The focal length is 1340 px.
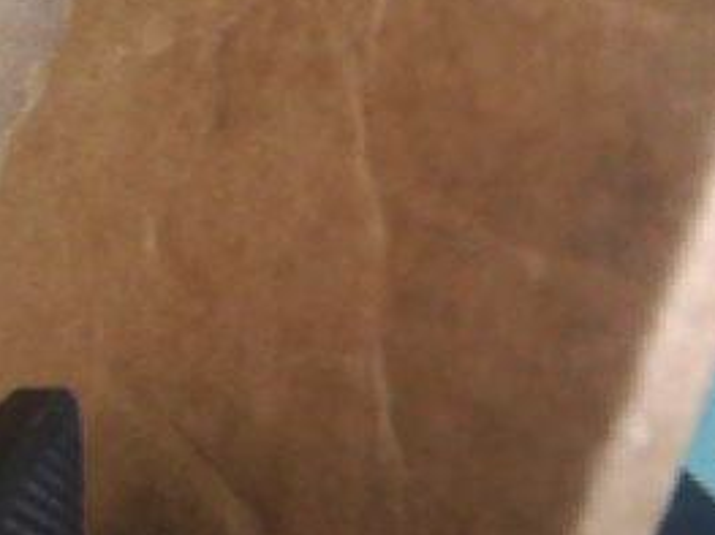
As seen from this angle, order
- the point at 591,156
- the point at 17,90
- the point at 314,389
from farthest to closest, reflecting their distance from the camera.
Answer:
the point at 17,90 > the point at 314,389 > the point at 591,156

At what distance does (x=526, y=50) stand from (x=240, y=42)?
43 mm

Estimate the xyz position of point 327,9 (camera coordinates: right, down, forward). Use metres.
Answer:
(-0.003, -0.023, 0.117)

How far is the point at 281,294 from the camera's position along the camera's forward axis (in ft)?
0.375

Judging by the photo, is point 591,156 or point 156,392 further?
point 156,392

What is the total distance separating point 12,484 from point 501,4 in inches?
1.97

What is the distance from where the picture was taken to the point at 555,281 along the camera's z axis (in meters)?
0.088

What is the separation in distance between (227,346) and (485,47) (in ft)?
0.126

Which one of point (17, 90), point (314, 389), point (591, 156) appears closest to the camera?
point (591, 156)

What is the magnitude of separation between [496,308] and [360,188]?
2.0 centimetres

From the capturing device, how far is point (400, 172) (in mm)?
103

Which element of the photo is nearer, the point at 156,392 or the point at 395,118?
the point at 395,118

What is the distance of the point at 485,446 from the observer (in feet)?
0.299

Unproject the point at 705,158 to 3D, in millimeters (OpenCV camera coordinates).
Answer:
(21, -6, 80)

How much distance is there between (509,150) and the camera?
0.094 m

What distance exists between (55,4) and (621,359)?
0.117 m

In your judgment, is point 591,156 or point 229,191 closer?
point 591,156

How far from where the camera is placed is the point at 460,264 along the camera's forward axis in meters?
0.096

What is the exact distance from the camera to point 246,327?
0.118 meters

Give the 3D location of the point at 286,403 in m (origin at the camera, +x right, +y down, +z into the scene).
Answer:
(-0.006, 0.011, 0.111)

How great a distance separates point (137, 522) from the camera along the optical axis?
0.124 m

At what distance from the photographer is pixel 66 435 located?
113mm
